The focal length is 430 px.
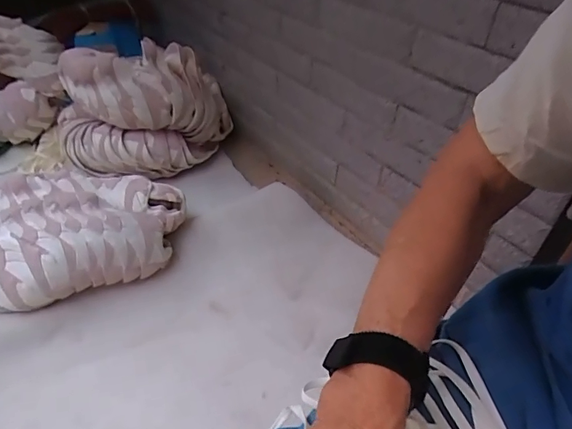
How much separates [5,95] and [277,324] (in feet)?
3.602

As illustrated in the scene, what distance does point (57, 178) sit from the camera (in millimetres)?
931

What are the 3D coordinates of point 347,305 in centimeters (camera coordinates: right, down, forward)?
(12.3, 18.3, 86.0)

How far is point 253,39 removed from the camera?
1.071 meters

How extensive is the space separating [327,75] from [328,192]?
284mm

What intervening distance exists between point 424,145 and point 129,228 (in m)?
0.566

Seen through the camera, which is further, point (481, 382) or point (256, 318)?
point (256, 318)

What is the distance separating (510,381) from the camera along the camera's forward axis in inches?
12.84

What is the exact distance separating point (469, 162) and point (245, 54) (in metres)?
0.985

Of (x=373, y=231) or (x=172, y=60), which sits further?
(x=172, y=60)

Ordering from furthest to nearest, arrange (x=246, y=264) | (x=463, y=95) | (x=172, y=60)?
(x=172, y=60) > (x=246, y=264) > (x=463, y=95)

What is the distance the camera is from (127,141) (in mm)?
1087

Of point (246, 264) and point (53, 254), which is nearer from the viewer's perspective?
point (53, 254)

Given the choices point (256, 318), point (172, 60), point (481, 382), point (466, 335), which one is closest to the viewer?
point (481, 382)

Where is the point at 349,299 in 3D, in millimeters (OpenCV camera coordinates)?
(129, 173, 876)

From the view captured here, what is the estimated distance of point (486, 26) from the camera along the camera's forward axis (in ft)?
2.015

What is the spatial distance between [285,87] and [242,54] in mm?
217

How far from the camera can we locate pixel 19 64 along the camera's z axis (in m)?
1.144

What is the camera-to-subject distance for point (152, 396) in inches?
27.73

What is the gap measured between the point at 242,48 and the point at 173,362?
83.7 centimetres

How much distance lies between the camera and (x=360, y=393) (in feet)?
0.795

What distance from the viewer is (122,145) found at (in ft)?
3.548

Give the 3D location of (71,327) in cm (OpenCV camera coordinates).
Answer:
(-38.5, 20.3, 77.1)
